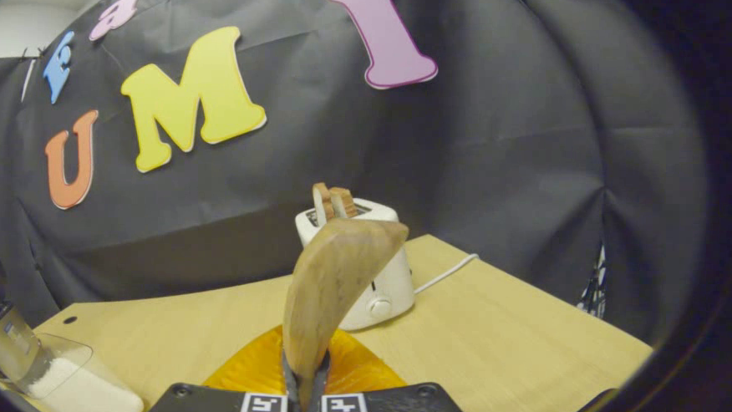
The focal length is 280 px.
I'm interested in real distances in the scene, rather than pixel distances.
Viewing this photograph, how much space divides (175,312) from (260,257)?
241 millimetres

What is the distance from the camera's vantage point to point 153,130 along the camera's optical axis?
1.540 ft

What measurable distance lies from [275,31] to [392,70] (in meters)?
0.271

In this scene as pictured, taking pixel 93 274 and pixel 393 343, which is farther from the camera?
pixel 93 274

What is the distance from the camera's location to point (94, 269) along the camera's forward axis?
491mm

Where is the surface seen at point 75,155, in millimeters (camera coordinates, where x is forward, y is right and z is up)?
(440, -814, 196)

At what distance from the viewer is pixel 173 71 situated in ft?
1.487

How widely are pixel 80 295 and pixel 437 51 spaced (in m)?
1.351

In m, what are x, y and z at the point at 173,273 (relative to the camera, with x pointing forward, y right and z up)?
(0.534, -0.464, -0.188)

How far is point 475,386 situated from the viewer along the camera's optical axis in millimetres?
200

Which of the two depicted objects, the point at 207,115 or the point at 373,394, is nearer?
the point at 373,394

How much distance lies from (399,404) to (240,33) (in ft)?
2.313

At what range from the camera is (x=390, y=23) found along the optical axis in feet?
1.555

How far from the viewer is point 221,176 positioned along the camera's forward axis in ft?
1.658

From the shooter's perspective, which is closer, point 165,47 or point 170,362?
point 170,362

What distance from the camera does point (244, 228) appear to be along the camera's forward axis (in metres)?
0.534

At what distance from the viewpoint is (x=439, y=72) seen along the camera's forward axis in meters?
0.508
